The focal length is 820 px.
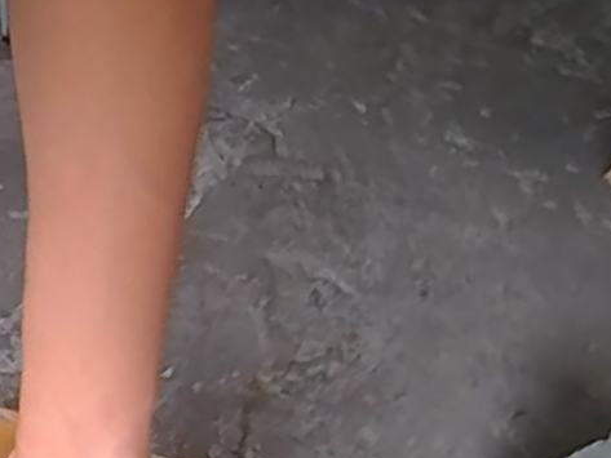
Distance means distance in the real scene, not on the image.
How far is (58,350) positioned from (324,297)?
104.4 centimetres

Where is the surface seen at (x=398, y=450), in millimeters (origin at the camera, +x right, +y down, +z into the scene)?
(115, 304, 1178)

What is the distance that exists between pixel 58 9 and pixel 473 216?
4.415ft

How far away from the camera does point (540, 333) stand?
1350 mm

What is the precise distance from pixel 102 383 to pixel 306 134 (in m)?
1.296

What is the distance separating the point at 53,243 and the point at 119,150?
44mm

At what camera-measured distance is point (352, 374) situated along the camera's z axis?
1.202 metres

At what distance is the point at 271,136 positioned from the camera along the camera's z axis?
63.53 inches

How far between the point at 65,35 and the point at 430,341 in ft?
3.694

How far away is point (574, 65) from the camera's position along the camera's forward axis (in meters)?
1.995

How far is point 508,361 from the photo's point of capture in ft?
4.265

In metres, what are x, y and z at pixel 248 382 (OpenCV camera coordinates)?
(-0.088, 0.223, 1.204)

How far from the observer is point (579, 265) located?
1455mm

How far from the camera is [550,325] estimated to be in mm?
1345

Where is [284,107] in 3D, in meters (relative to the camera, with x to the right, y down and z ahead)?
(-0.056, -0.251, 1.764)

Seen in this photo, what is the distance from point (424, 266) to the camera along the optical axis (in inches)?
56.03

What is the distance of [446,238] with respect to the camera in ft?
4.794
